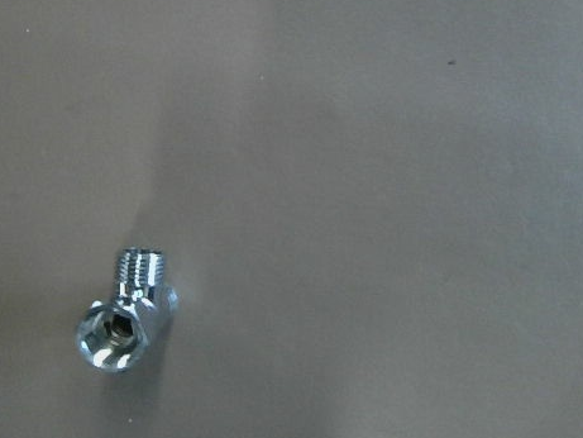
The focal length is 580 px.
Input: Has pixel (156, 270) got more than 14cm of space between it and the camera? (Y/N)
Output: Y
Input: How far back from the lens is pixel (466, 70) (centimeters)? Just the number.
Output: 24.7
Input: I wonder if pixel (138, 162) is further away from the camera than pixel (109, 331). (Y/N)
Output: Y
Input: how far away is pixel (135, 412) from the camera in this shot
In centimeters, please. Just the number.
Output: 26.6
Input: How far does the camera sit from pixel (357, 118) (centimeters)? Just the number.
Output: 25.1
